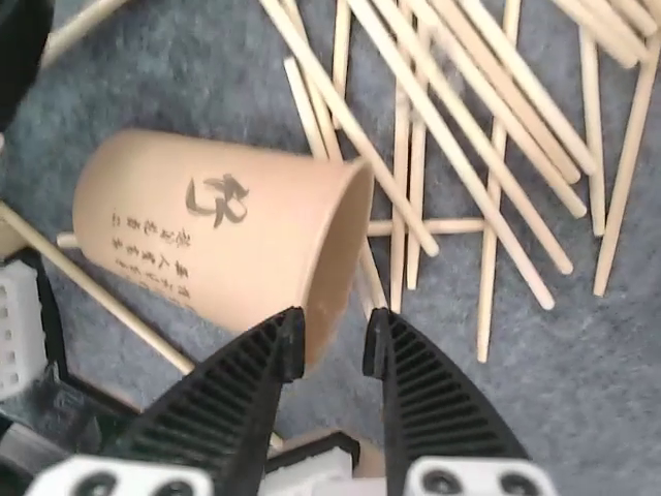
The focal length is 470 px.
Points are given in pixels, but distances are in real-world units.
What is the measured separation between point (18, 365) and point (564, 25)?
0.878 ft

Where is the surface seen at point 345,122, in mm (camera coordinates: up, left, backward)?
(49, -8, -188)

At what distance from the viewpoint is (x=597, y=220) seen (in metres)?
0.198

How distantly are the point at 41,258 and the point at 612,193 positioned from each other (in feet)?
0.825

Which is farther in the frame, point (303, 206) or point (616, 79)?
point (616, 79)

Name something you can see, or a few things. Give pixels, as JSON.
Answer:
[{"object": "tan paper cup", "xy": [207, 228]}]

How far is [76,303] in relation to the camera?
0.226 metres

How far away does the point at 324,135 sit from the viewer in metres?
0.193

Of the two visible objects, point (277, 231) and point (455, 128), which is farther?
point (455, 128)

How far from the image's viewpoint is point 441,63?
0.602ft

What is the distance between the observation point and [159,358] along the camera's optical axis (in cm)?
23.3

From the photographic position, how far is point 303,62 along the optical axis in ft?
0.601

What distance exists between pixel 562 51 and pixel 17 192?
0.237m

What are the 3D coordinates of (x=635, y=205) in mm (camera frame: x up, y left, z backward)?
(16, -131, -199)

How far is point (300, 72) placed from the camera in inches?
7.36

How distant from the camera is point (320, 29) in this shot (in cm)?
18.5

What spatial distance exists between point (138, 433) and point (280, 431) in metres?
0.171

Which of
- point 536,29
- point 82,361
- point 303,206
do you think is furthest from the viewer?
point 82,361
